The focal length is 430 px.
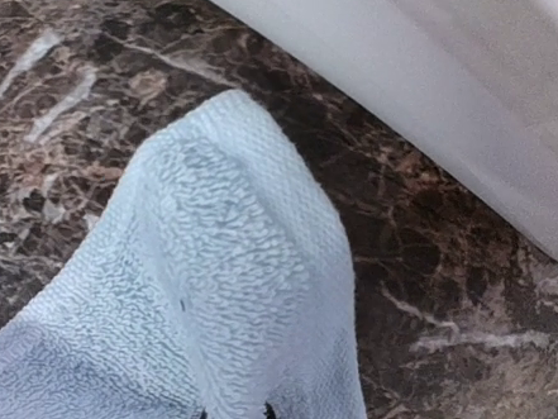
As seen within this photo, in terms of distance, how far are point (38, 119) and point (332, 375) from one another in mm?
92

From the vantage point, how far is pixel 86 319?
8.9 centimetres

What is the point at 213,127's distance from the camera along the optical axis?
91 millimetres

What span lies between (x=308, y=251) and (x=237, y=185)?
2.1 centimetres

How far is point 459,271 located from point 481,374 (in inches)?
1.21

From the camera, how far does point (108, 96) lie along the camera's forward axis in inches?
3.72

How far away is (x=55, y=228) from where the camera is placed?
0.302ft

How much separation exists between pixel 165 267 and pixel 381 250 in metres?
0.05

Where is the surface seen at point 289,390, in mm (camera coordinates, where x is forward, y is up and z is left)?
(88, -39, -3)

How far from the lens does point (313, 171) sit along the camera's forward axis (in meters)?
0.10

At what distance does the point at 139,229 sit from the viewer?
9.0cm

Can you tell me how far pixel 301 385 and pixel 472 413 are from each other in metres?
0.06

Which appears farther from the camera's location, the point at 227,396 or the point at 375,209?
the point at 375,209

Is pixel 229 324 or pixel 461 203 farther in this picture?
pixel 461 203

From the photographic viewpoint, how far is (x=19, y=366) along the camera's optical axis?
3.38 inches

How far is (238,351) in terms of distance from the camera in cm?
8.4

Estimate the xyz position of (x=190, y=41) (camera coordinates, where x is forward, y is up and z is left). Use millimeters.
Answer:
(98, 41, 21)

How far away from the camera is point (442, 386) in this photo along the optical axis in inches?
4.12

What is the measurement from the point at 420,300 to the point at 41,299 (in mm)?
92

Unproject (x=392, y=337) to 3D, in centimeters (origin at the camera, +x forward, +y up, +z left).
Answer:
(10.3, -3.2, -2.9)

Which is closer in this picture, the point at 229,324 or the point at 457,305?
the point at 229,324
